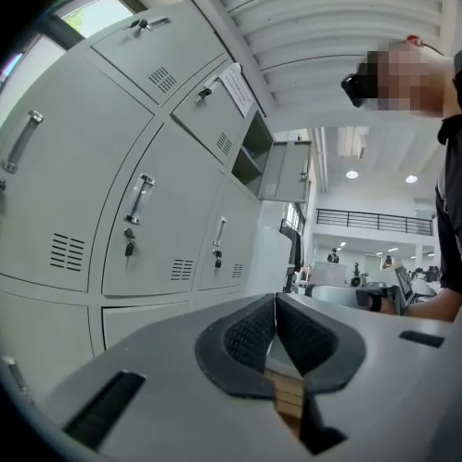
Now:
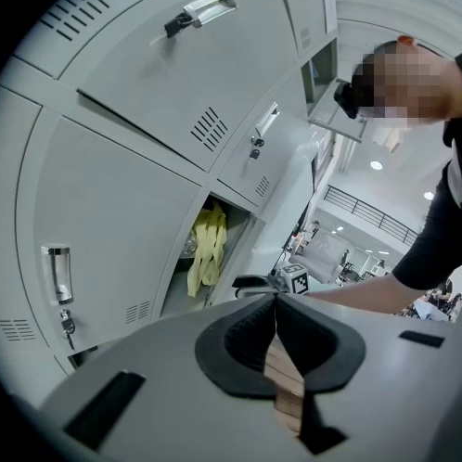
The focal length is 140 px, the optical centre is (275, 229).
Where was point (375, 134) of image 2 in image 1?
[339, 149]
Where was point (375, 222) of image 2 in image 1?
[372, 225]
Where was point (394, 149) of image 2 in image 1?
[362, 154]
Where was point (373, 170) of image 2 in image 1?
[351, 179]
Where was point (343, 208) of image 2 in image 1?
[338, 224]
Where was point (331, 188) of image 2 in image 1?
[320, 211]
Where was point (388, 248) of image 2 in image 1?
[394, 244]
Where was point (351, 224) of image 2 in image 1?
[350, 237]
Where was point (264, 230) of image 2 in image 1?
hidden
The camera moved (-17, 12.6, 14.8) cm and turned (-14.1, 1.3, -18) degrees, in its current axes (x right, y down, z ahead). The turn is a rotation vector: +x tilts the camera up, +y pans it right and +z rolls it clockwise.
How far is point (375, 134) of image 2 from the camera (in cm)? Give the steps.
Same point in image 1: (339, 149)
Lens distortion: too large to triangulate
Depth ≈ 351.3 cm
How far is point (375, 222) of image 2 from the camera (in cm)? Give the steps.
Same point in image 1: (372, 225)
Lens distortion: too large to triangulate
Depth ≈ 567.3 cm
